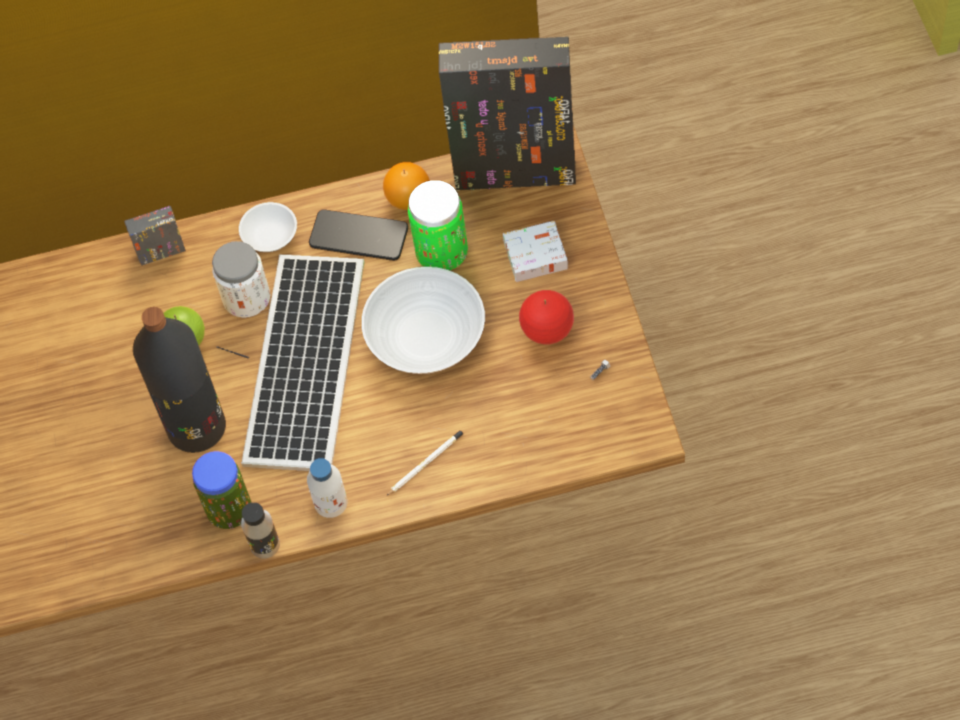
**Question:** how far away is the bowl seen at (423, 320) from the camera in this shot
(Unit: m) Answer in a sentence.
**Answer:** In this image, the depth of the bowl seen at (423, 320) is roughly 3.11 m.

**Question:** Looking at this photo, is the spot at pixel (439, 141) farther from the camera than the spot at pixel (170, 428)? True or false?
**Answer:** true

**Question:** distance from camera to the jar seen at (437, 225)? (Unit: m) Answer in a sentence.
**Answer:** Judging by eye, the jar seen at (437, 225) is 3.04 m from the camera.

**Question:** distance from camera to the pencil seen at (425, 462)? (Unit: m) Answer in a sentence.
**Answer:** The photo places the pencil seen at (425, 462) at a depth of 2.98 m.

